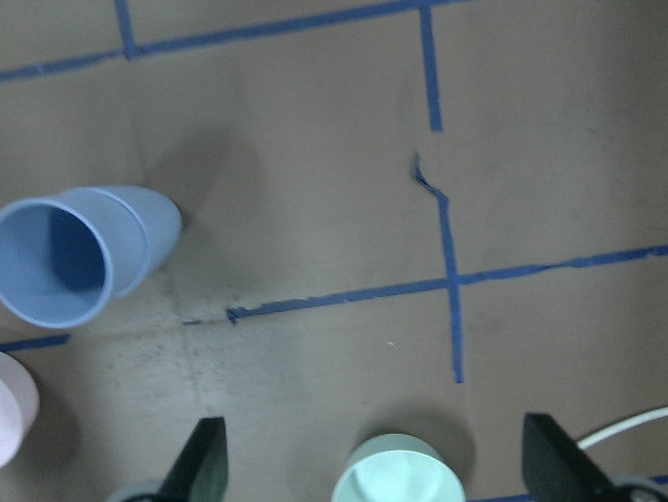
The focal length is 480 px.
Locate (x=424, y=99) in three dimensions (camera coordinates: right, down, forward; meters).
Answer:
(0.075, -0.126, 0.400)

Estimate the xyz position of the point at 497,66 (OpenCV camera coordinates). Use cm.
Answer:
(13.3, -15.0, 39.2)

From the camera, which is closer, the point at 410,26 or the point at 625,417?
the point at 410,26

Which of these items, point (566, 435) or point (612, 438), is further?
point (612, 438)

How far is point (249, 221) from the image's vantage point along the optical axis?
42.7 cm

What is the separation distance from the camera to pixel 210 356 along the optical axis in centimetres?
45.7

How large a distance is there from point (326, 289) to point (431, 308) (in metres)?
0.097

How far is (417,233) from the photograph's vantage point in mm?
425

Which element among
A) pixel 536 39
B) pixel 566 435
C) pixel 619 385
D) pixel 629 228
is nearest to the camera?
pixel 566 435

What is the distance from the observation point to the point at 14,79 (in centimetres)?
40.4

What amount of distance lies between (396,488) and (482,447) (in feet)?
0.310

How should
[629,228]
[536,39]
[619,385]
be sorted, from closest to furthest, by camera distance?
1. [536,39]
2. [629,228]
3. [619,385]

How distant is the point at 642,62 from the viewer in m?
0.389

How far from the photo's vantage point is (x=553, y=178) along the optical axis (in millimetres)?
411

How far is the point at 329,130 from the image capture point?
16.04 inches

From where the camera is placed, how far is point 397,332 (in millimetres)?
447

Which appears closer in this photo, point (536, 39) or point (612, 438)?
point (536, 39)

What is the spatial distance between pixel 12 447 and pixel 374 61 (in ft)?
1.507

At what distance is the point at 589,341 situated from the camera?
0.444 metres

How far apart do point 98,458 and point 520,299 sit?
0.437 metres

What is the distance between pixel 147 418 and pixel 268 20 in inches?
14.96

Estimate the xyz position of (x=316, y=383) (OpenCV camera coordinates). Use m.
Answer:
(-0.017, 0.126, 0.460)

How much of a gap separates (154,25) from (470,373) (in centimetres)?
40.8
